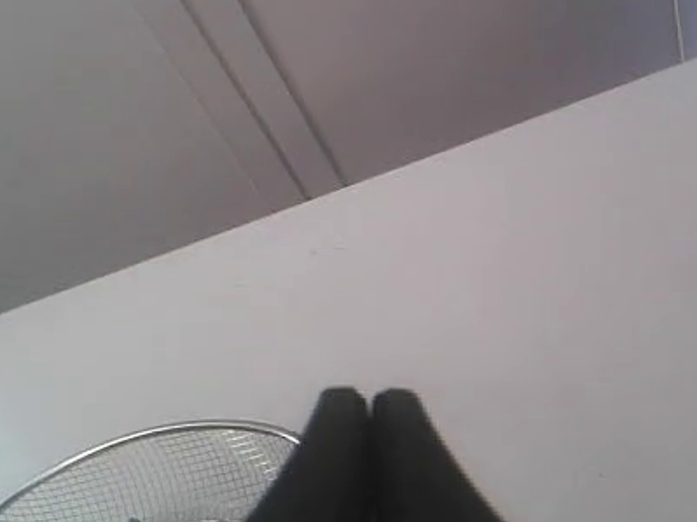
Q: I'd like the distance from the camera to the point at (x=116, y=110). In mm, please.
A: 1168
Q: Report the depth difference of the point at (x=128, y=229) with respect to the point at (x=654, y=18). In mm, please.
A: 219
Q: Give me the range from the camera to the point at (x=172, y=156). In mm, please.
A: 1237
Q: In this picture, how far from the camera is the point at (x=308, y=447) (mm)?
A: 95
Q: What distance is the point at (x=678, y=4) from the camera at (mm)?
A: 1101
Q: Checking: how far is the point at (x=624, y=404) from my camera right now (mm)?
A: 573
